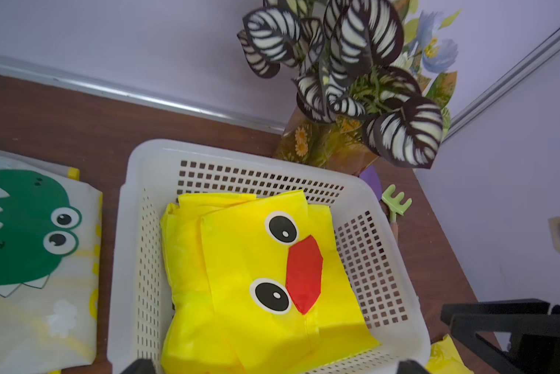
Question: Would the gripper have to move left or right to meet the basket @ 120,251?
Answer: left

Question: how far is the raincoat @ 236,251 off the gripper centerline, left or right?
Answer: left 53mm

Question: Would the raincoat @ 236,251 remain out ahead of the end effector after it moves 400mm forward?
Answer: nope

